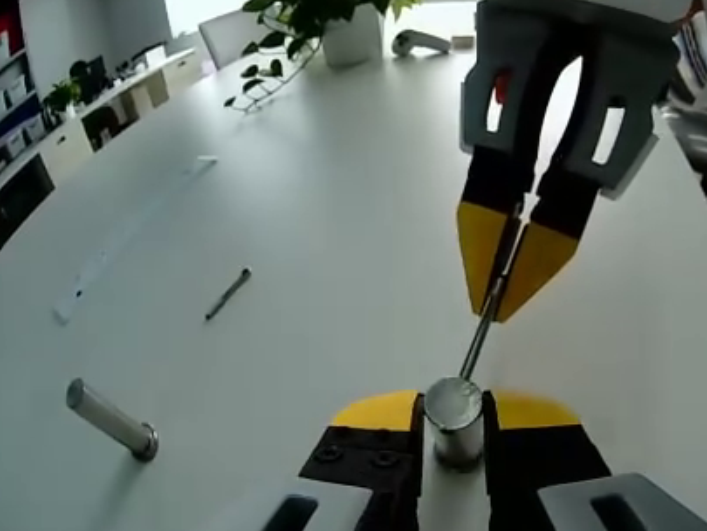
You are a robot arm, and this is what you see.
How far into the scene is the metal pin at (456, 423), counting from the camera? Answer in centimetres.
11.1 centimetres
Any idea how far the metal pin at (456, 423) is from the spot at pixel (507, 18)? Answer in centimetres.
14.8 centimetres
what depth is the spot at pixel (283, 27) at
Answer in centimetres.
61.3 centimetres
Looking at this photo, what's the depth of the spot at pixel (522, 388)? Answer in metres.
0.169 metres
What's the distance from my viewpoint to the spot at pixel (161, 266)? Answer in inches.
12.7 inches
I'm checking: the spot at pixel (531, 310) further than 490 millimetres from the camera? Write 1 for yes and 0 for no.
0
